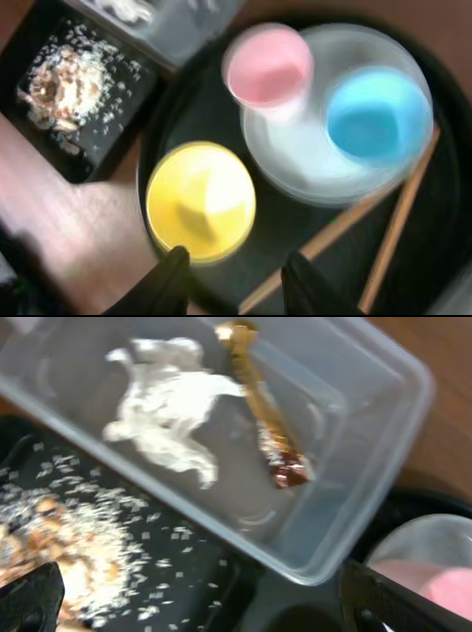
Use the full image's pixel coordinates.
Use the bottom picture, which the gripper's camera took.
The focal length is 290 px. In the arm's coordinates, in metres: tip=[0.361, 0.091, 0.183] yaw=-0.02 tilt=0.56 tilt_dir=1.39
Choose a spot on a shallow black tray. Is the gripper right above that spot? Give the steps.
Shallow black tray: at (1, 457)
Where the gripper would land: (183, 528)
Gap right in the picture ≈ -0.172 m
Gap up in the picture ≈ 0.067 m
Picture right, in the arm's axes = (cos(yaw), sin(yaw)) = (cos(-0.02), sin(-0.02)) = (1.000, -0.020)
Picture up, in the arm's axes = (-sin(yaw), cos(yaw)) = (0.020, 1.000)
Move = gap right · picture right + gap up · picture up = -0.172 · (1.000, -0.020) + 0.067 · (0.020, 1.000) = (-0.171, 0.070) m
Goal = tip + move = (0.361, 0.091) + (-0.171, 0.070) = (0.190, 0.161) m
Distance to move = √((-0.171)² + 0.070²) = 0.185 m
Lined up (within 0.02 m)? 0.185 ≥ 0.02, so no
